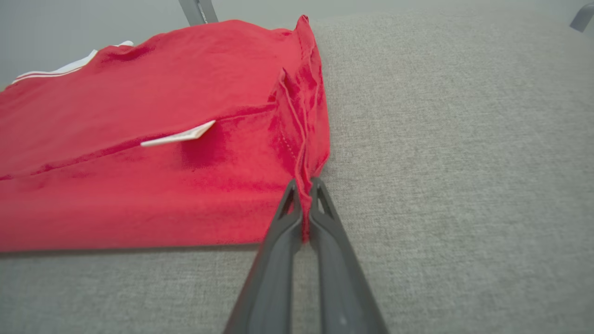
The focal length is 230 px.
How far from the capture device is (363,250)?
4.06 inches

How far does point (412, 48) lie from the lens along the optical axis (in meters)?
0.204

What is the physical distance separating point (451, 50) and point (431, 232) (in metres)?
0.176

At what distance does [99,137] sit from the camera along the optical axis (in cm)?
16.3

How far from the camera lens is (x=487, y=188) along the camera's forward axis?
11.2 cm

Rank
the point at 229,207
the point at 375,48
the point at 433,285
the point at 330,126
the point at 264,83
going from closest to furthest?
the point at 433,285, the point at 229,207, the point at 330,126, the point at 264,83, the point at 375,48

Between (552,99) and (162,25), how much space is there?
0.758 m

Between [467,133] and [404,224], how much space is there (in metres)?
0.074

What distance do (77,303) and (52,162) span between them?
0.334 feet

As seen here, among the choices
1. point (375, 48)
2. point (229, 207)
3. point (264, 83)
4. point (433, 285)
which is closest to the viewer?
point (433, 285)

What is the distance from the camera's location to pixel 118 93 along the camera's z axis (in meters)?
0.204

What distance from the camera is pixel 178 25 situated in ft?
1.905

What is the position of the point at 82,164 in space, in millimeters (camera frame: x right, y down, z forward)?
(-140, -2, 145)

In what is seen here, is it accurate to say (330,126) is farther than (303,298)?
Yes

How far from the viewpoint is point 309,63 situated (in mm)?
174

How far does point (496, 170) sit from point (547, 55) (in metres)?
0.155

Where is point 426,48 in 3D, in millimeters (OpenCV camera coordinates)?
(115, -105, 200)

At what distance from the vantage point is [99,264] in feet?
0.377

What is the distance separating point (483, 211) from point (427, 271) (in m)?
0.042

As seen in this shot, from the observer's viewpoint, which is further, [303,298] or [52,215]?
[52,215]

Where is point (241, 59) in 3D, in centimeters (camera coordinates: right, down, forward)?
(-5.0, -9.8, 20.7)

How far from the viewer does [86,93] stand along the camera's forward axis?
213mm

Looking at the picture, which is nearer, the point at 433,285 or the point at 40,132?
the point at 433,285
